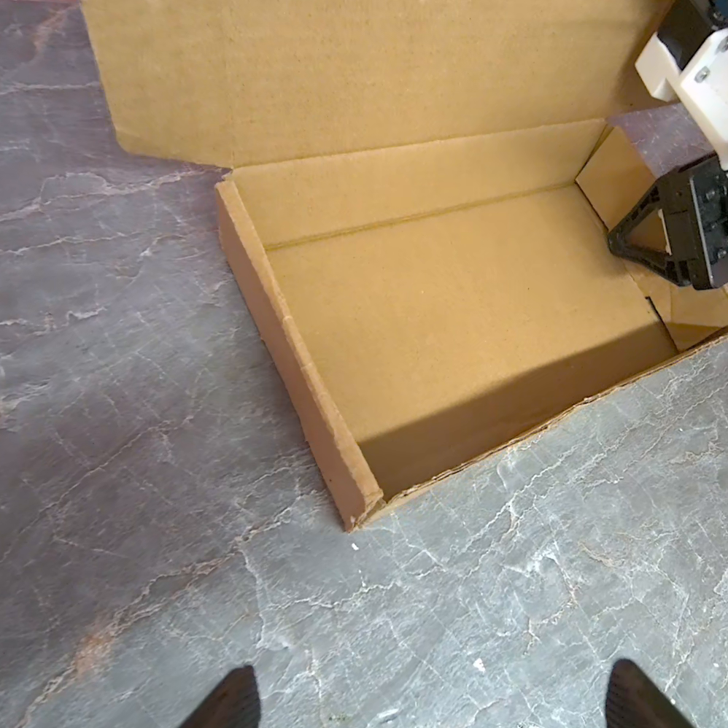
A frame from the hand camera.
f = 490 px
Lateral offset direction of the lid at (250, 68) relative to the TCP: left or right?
left
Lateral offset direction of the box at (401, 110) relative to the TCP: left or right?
left
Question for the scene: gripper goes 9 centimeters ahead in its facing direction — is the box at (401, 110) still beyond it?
Yep.
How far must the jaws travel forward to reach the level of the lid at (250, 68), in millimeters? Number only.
168
